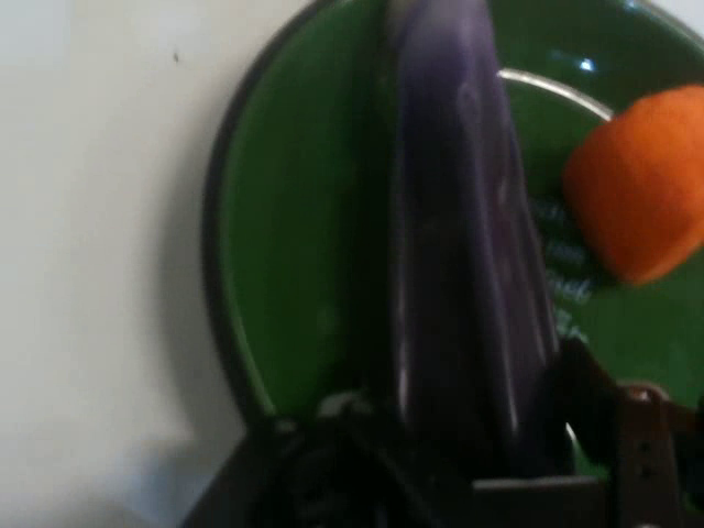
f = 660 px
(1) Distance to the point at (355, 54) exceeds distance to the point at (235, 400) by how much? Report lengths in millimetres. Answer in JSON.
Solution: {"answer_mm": 37}
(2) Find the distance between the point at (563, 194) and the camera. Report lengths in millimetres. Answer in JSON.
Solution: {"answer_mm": 244}
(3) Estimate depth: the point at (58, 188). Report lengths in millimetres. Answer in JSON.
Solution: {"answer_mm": 196}
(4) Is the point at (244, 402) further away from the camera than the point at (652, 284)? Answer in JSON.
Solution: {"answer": false}
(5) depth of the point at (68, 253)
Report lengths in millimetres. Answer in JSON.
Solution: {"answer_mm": 192}
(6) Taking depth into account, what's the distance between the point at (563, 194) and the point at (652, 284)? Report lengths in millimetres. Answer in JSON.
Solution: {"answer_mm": 47}
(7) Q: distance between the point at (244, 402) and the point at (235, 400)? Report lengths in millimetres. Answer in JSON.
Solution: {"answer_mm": 6}
